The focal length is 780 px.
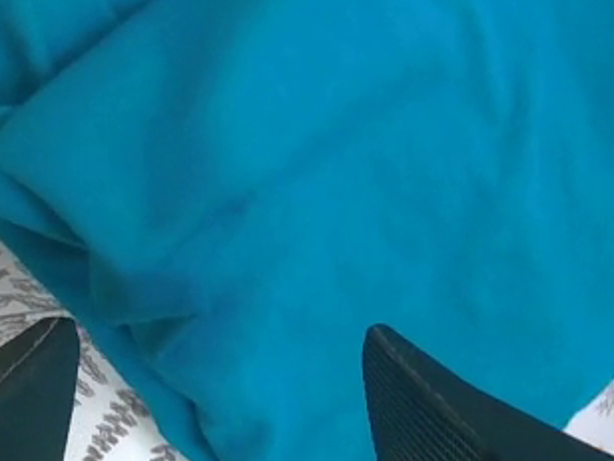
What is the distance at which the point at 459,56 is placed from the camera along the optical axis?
0.671 ft

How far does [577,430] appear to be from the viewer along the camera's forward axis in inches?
13.10

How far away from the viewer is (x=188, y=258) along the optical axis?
0.160 m

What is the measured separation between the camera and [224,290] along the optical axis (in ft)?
0.575

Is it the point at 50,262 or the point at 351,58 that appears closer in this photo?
the point at 50,262

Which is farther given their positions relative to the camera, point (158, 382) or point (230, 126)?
point (158, 382)

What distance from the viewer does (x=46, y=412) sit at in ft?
0.407

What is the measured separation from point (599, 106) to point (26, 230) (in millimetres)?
169

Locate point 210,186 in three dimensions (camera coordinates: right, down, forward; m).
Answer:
(-0.019, -0.009, 0.156)

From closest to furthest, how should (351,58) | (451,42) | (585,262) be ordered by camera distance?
(351,58) < (451,42) < (585,262)

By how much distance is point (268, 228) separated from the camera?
7.05 inches

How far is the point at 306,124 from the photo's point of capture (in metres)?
0.173

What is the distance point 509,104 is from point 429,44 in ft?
0.116

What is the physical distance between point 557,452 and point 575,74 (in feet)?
0.546

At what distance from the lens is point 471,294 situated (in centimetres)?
22.8

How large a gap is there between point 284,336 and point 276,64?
0.215 ft

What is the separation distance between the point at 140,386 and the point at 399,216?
0.259 ft

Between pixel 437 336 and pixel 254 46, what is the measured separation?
106 millimetres

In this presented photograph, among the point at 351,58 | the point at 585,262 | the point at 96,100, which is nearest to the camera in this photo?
the point at 96,100

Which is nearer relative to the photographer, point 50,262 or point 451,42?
point 50,262

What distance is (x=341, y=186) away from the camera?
7.53 inches

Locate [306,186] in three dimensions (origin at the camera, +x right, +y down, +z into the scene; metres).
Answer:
(-0.001, -0.010, 0.184)

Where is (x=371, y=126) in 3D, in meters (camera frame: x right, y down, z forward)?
(0.015, -0.025, 0.192)
